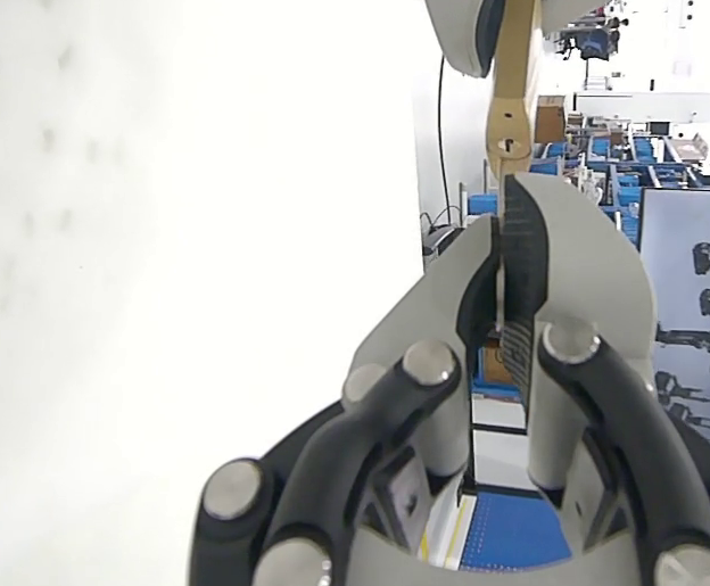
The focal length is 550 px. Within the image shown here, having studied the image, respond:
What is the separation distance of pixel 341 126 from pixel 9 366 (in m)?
0.259

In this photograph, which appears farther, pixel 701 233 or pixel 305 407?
pixel 701 233

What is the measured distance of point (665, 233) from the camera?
202.1cm

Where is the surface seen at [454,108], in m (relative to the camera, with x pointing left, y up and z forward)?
(-0.609, 1.111, 3.107)

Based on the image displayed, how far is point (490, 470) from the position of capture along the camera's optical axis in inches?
146.57

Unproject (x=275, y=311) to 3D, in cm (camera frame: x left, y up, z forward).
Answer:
(4.5, -1.0, 35.9)

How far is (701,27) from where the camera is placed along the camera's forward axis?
625.7cm

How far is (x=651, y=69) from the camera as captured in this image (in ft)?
22.306

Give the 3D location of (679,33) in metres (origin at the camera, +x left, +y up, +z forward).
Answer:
(-4.566, 3.643, 6.435)

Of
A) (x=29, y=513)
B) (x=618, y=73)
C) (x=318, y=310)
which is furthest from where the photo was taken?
(x=618, y=73)

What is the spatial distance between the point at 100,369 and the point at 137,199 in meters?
0.072

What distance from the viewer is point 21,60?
0.647ft

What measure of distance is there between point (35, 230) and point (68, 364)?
55mm

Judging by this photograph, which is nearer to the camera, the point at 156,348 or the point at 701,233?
the point at 156,348

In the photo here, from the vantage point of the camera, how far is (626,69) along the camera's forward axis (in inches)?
273.41

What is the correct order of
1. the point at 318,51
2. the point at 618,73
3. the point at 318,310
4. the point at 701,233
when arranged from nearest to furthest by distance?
the point at 318,51 → the point at 318,310 → the point at 701,233 → the point at 618,73

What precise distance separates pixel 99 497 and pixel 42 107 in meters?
0.162

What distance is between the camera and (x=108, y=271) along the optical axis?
0.806 feet

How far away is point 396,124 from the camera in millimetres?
481

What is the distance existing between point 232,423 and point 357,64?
0.264 metres

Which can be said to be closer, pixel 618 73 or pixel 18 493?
pixel 18 493

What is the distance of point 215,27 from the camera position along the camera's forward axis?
10.72 inches

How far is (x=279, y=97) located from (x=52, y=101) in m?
0.141
